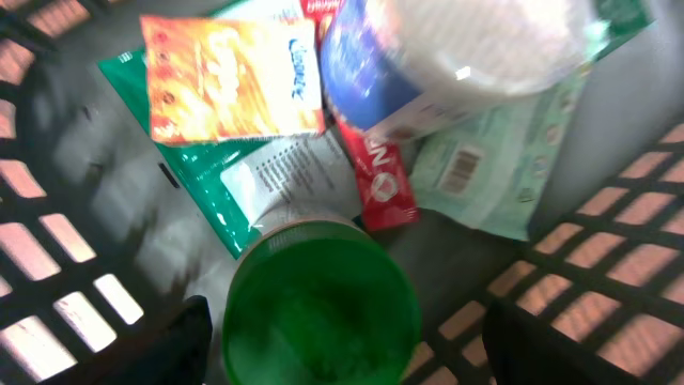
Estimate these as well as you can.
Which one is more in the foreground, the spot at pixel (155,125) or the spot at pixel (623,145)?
spot at pixel (155,125)

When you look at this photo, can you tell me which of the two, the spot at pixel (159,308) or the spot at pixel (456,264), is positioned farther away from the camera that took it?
spot at pixel (456,264)

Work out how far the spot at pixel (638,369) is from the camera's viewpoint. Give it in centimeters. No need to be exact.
12

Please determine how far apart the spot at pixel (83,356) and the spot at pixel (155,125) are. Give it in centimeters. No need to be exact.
9

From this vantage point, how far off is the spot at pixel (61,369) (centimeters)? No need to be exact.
12

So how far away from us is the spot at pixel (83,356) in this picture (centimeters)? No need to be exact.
13

